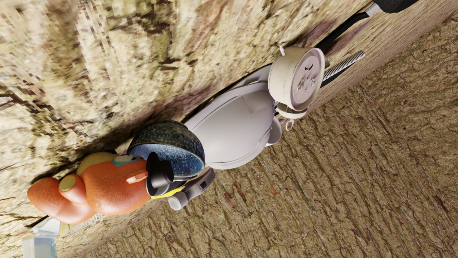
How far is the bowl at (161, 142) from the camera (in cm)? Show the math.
Endpoints: (139, 131), (204, 168)
True size: about 11.2 cm
Size in the image = sqrt((204 - 139)^2 + (168 - 131)^2) = 75 px
Focal length: about 330 px
Depth = focal length * true size / size in the image = 330 * 11.2 / 75 = 49.3 cm
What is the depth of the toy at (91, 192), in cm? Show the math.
Endpoints: (29, 200), (172, 168)
True size: about 19.5 cm
Size in the image = sqrt((172 - 29)^2 + (200 - 168)^2) = 147 px
Depth = focal length * true size / size in the image = 330 * 19.5 / 147 = 43.8 cm
